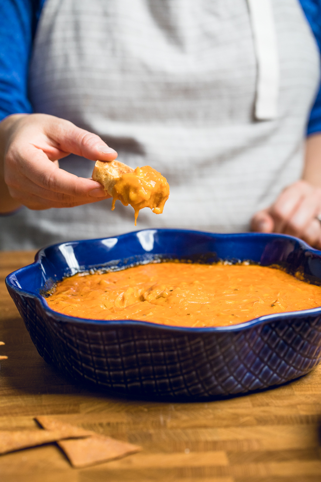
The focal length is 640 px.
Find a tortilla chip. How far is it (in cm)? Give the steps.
Position in the image: (87, 445)
Edge pixels: (35, 419), (138, 451)
Apparent size = √((138 − 35)² + (451 − 419)²) = 108 px
Real size ≈ 7.5 cm
Distance from the camera = focal length × real size ÷ apparent size = 640 × 7.5 ÷ 108 = 44.4 cm
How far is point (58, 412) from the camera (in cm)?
48.7
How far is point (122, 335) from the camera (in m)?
0.474
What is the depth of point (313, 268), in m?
0.629
